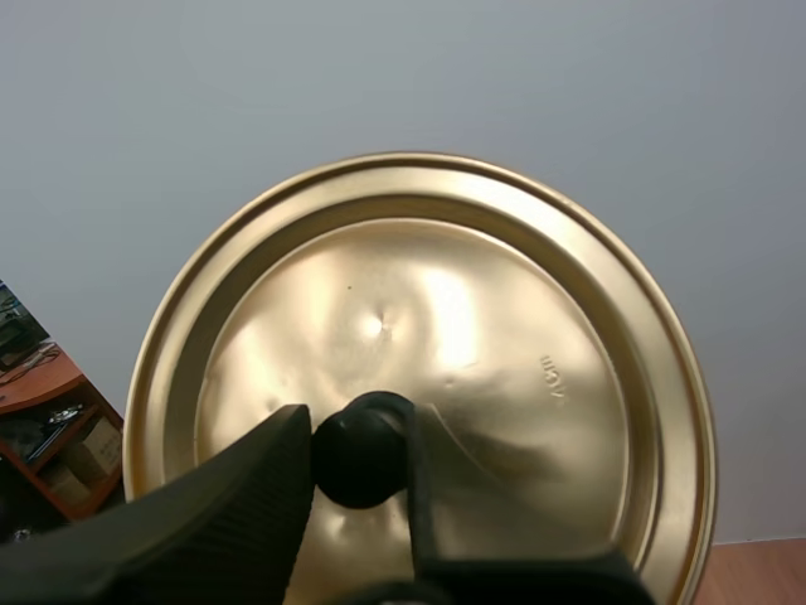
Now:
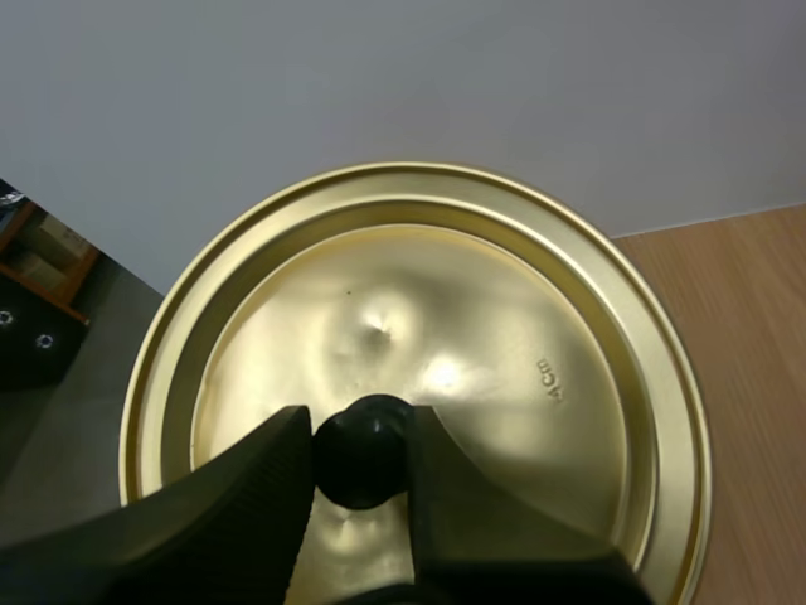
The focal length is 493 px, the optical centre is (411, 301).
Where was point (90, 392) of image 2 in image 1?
out of view
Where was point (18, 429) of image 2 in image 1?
out of view
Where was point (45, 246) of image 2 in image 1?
[80, 460]
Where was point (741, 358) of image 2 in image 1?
out of view
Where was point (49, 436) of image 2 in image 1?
out of view
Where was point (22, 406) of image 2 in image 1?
out of view
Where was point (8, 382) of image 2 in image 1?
out of view
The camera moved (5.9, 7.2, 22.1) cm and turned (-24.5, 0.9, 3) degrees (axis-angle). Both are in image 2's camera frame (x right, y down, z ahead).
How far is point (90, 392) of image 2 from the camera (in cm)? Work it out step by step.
In image 1: out of view, so can't triangulate
Estimated depth ≈ 174.2 cm
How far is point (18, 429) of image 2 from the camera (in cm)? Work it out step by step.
In image 1: out of view, so can't triangulate
Estimated depth ≈ 177.6 cm
